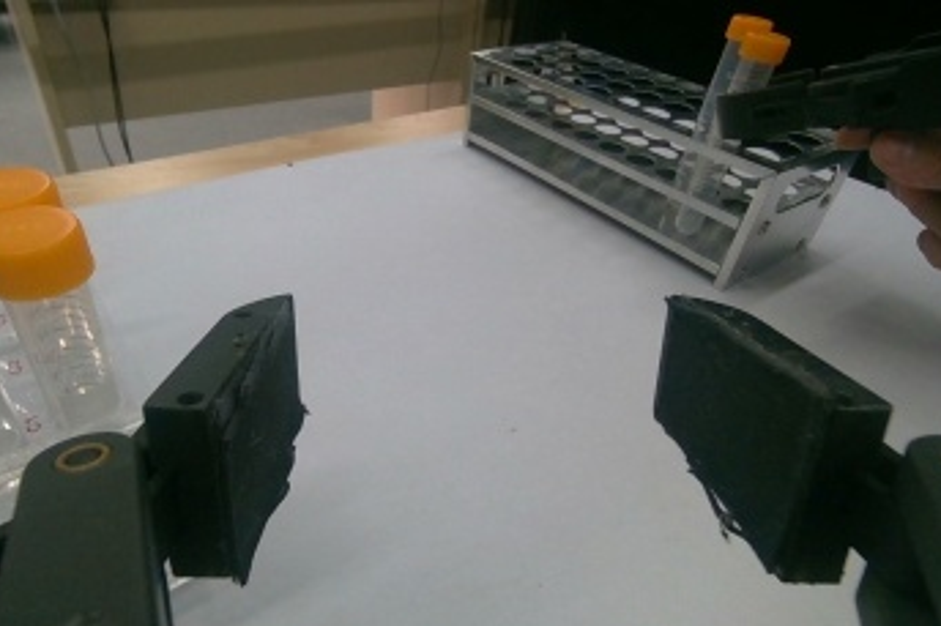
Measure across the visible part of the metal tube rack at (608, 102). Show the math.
Real size: about 25.3 cm
Edge pixels: (472, 97), (815, 226)
Apparent size = sqrt((815 - 472)^2 + (226 - 97)^2) = 366 px
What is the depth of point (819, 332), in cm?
31.8
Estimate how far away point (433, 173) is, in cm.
44.6
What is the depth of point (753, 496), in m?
0.080
